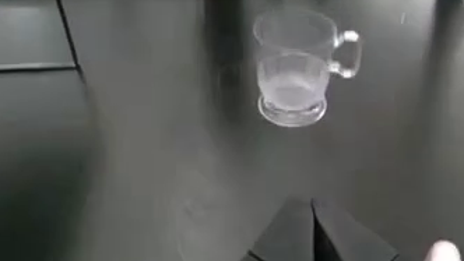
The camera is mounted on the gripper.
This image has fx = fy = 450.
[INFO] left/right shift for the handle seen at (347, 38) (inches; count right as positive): 2.3
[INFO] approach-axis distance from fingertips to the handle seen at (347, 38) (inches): 12.1
